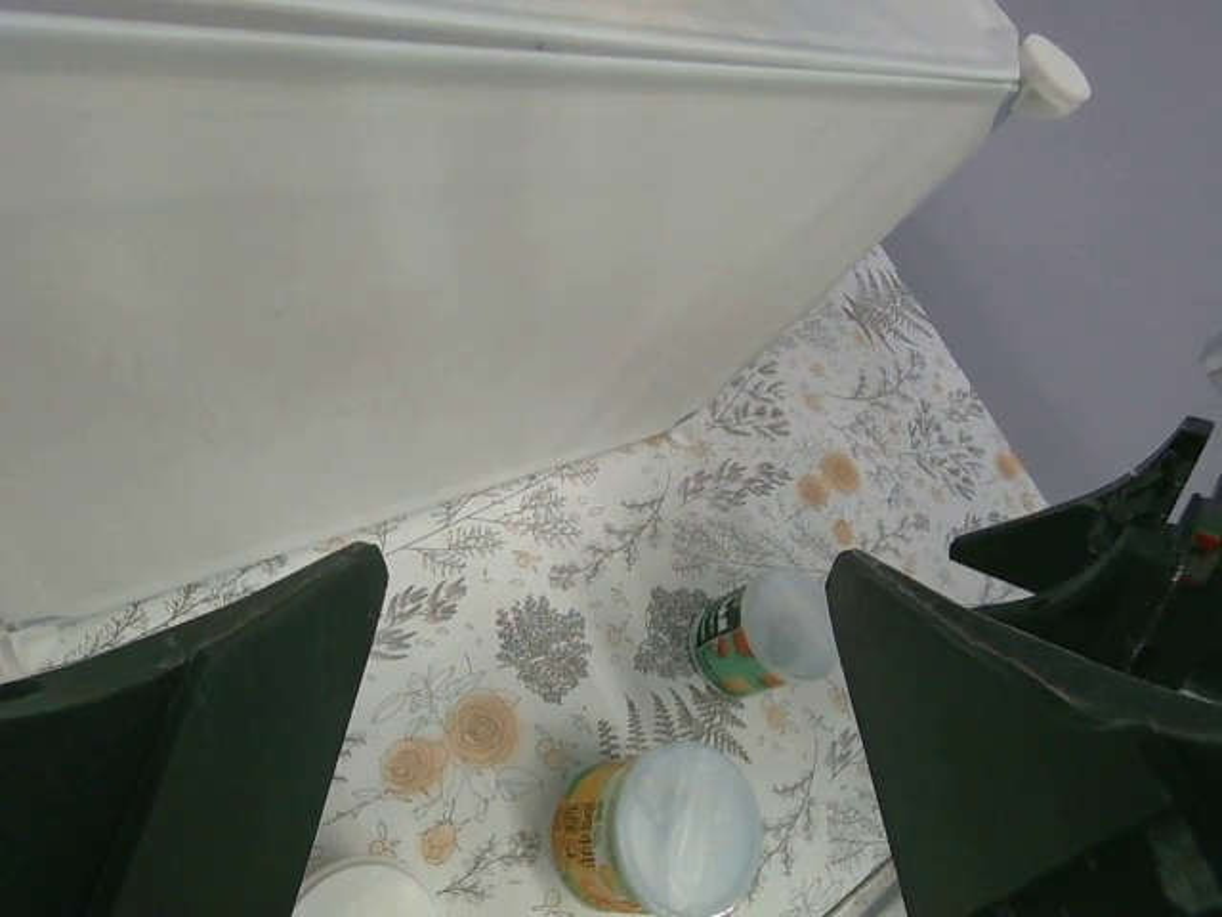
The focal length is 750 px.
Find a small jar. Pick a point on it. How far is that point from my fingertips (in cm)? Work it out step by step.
Where the fingertips would meet: pixel (596, 562), depth ≈ 14.9 cm
Small jar: pixel (655, 830), depth ≈ 32.6 cm
Forward = object depth - fingertip depth = 32.6 - 14.9 = 17.7 cm
Right of the fingertips ≈ 2.1 cm
Down from the fingertips ≈ 14.1 cm
Straight-line distance = √(forward² + right² + down²) = √(17.7² + 2.1² + 14.1²) = 22.7 cm
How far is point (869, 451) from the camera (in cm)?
63.9
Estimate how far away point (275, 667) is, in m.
0.10
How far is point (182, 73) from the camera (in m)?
0.13
